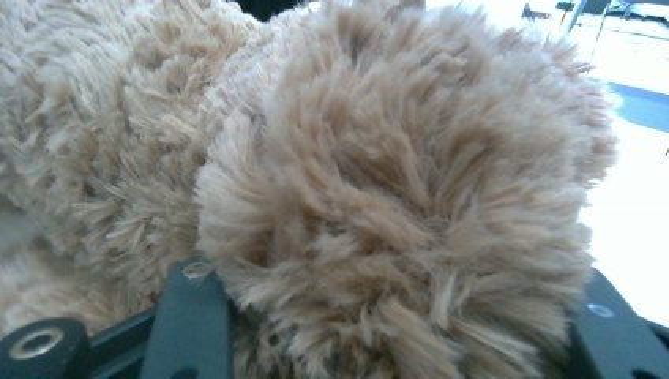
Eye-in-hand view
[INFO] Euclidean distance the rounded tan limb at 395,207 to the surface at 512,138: 2.7 cm.
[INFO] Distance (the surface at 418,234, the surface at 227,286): 4.1 cm.
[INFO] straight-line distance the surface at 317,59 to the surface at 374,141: 2.5 cm.
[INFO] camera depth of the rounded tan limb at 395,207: 6.9 cm.
